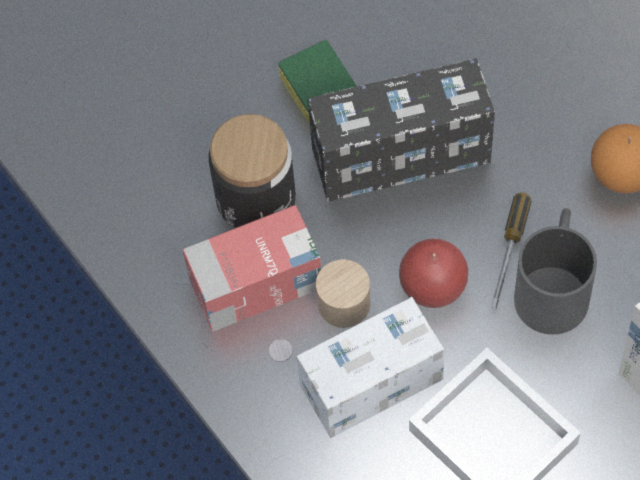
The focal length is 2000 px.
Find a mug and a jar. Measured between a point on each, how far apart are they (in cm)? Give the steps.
Mug: pixel (556, 273), depth ≈ 197.2 cm
Jar: pixel (251, 169), depth ≈ 191.7 cm
Gap across the image ≈ 31.6 cm
Depth gap = 197.2 - 191.7 = 5.5 cm
Distance = √(gap across the image² + depth gap²) = √(31.6² + 5.5²) = 32.1 cm
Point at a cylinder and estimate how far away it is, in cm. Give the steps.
Position in the image: (343, 293)
Edges: (343, 260), (343, 327)
Span in the image = 327 - 260 = 67 px
Physical span ≈ 6.7 cm
Depth = focal length · physical span / span in the image = 2000 · 6.7 / 67 = 200.0 cm
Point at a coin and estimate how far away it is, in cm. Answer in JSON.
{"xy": [280, 350], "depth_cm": 195.0}
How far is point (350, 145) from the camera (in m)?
1.930
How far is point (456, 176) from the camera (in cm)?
202.9
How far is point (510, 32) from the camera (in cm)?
210.3
